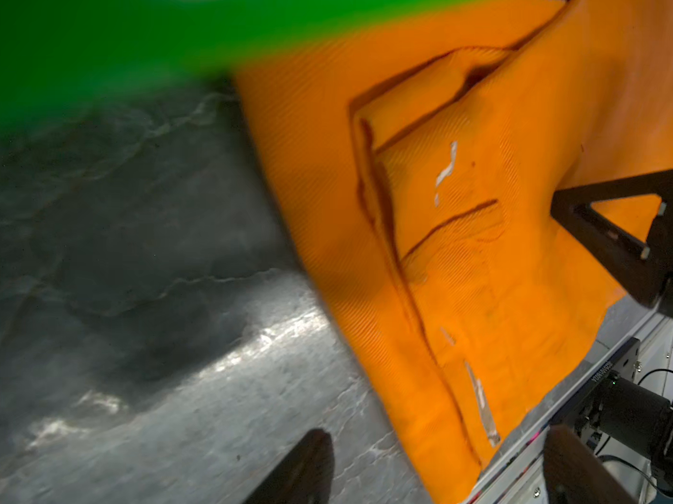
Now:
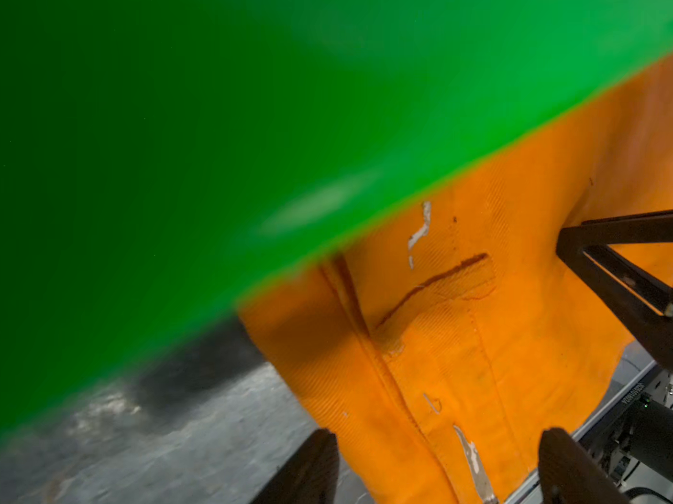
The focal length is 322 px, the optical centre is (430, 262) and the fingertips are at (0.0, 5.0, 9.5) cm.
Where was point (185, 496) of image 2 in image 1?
[138, 489]
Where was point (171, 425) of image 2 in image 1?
[118, 419]
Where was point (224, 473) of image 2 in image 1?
[180, 464]
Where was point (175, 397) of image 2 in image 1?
[121, 390]
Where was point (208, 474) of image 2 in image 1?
[163, 467]
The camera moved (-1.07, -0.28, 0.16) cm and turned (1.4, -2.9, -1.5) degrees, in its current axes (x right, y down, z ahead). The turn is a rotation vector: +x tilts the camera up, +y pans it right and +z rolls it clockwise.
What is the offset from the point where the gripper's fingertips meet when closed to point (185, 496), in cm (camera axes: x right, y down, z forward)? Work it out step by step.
In image 1: (138, 489)
Lens distortion: small
With the camera's turn undone = (138, 489) rotated by (-1.4, 2.9, 1.5) degrees = (156, 483)
Disparity in x = 156 - 185 = -29 px
Pixels from centre = 156 - 430 = -274 px
Depth = (focal length · move right - pixels from centre · move ahead) / disparity = (322 · (-1.07) - (-274) · 0.16) / (-29) = (-344.54 - (-43.84)) / (-29) = -300.7 / (-29) = 10.4 cm
Right of the camera ≈ -8.0 cm
Down from the camera ≈ 7.1 cm
From the fingertips = (right, down, depth) - fingertips = (-8.0, 7.1, 10.4) - (0.0, 5.0, 9.5) = (-8.0, 2.1, 0.9) cm
Would closing now pinch that exact spot? no
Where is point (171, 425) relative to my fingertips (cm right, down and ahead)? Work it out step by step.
In image 1: (118, 419)
Lens distortion: small
With the camera's turn undone = (118, 419) rotated by (-1.4, 2.9, 1.5) degrees = (141, 414)
Disparity in x = 141 - 171 = -30 px
Pixels from centre = 141 - 430 = -289 px
Depth = (focal length · move right - pixels from centre · move ahead) / disparity = (322 · (-1.07) - (-289) · 0.16) / (-30) = (-344.54 - (-46.24)) / (-30) = -298.3 / (-30) = 9.9 cm
Right of the camera ≈ -7.9 cm
Down from the camera ≈ 4.8 cm
From the fingertips = (right, down, depth) - fingertips = (-7.9, 4.8, 9.9) - (0.0, 5.0, 9.5) = (-7.9, -0.2, 0.4) cm
Would closing now pinch that exact spot? no
